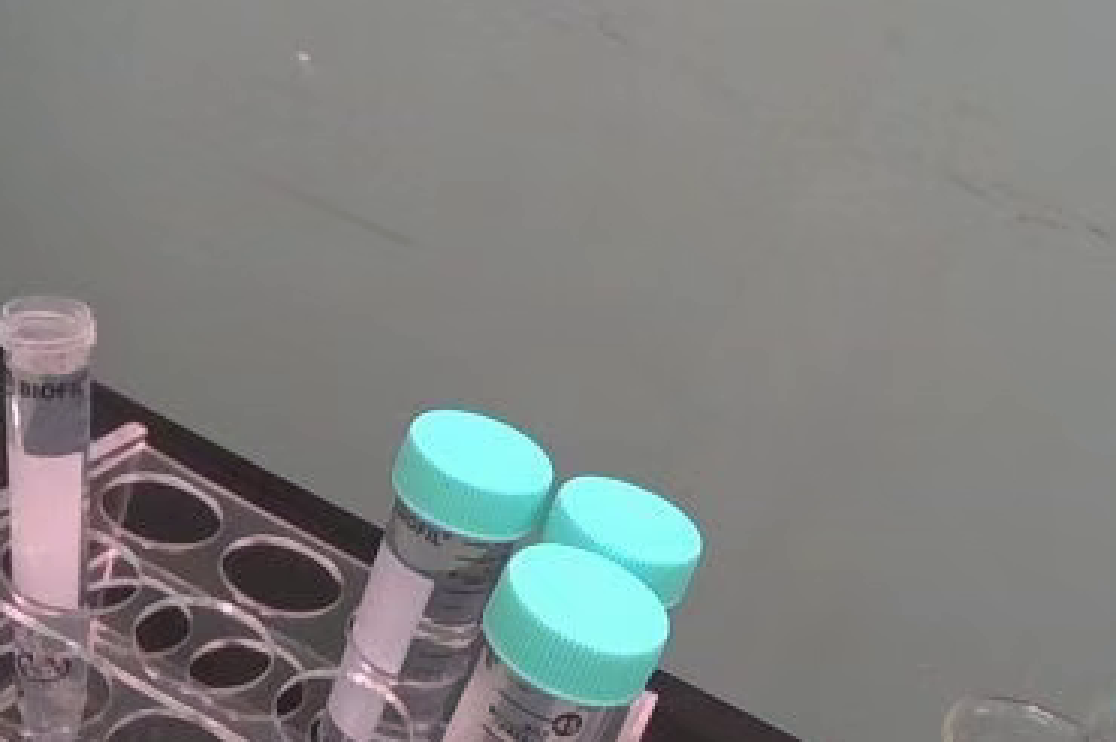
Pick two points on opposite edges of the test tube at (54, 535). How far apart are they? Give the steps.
Actual size ≈ 1.6 cm
Endpoints: (10, 535), (85, 535)
Apparent size = 85 - 10 = 75 px
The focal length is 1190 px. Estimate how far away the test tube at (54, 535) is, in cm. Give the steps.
Depth = focal length * actual size / apparent size = 1190 * 1.6 / 75 = 25.4 cm
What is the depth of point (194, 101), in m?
0.786
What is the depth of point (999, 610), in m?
0.754
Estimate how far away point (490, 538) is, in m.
0.252
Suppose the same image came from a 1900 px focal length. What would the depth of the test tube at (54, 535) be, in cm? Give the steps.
Depth = focal length * actual size / apparent size = 1900 * 1.6 / 75 = 40.5 cm
